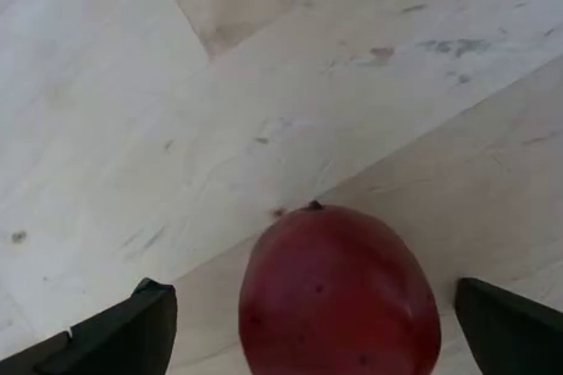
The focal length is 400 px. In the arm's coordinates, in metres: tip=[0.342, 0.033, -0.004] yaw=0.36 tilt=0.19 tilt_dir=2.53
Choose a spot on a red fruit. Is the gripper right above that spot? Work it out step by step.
Red fruit: pixel (341, 319)
Where the gripper would land: (316, 293)
Gap right in the picture ≈ 0.006 m
Gap up in the picture ≈ 0.010 m, after correcting for the viewing angle (in raw pixels, the point is below the landing spot)
Picture right, in the arm's axes = (cos(yaw), sin(yaw)) = (cos(0.36), sin(0.36)) = (0.936, 0.352)
Picture up, in the arm's axes = (-sin(yaw), cos(yaw)) = (-0.352, 0.936)
Move = gap right × picture right + gap up × picture up = 0.006 × (0.936, 0.352) + 0.010 × (-0.352, 0.936) = (0.002, 0.011) m
New position = tip + move = (0.342, 0.033) + (0.002, 0.011) = (0.344, 0.044) m
Distance to move = √(0.002² + 0.011²) = 0.011 m
Lined up (within 0.02 m)? 0.011 < 0.02, so yes
